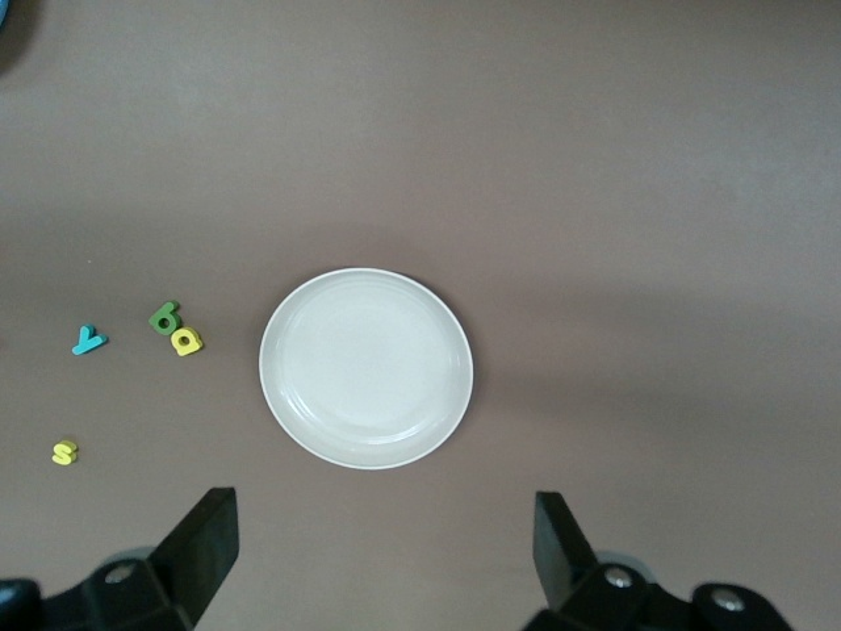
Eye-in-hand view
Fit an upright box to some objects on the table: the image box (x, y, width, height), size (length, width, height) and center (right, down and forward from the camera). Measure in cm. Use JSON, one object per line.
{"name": "white plate", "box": [259, 268, 214, 201], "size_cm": [19.3, 19.3, 2.0], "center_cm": [-5.1, 5.3, 48.6]}

